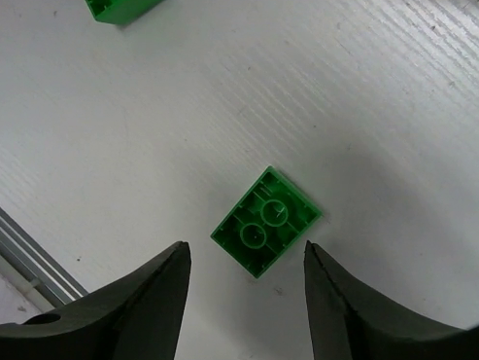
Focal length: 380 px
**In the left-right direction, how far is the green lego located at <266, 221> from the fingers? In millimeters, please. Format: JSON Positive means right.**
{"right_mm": 8}

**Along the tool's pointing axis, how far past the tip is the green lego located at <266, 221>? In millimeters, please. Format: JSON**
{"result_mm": 25}

